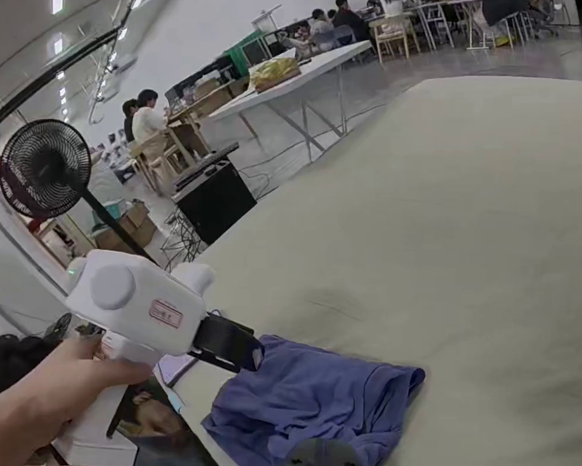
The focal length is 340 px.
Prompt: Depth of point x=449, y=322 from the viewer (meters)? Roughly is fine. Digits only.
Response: 0.39

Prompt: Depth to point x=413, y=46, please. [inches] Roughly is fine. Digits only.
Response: 190

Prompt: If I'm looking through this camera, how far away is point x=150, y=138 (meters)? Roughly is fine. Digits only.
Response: 3.53

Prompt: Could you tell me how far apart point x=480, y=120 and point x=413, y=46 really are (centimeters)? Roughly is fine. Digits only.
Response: 506

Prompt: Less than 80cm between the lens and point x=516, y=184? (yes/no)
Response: yes

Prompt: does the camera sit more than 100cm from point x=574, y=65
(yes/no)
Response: yes

